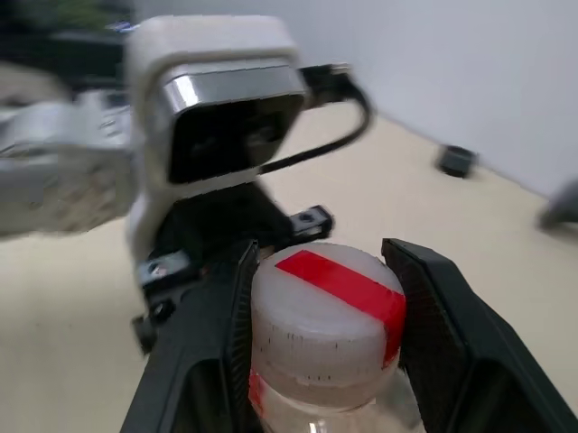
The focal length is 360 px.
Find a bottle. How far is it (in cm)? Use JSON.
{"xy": [328, 304], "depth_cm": 8.0}
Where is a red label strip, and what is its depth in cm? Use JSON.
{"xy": [364, 293], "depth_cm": 8.2}
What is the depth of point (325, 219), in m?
0.162
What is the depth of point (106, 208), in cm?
19.4
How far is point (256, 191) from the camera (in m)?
0.155
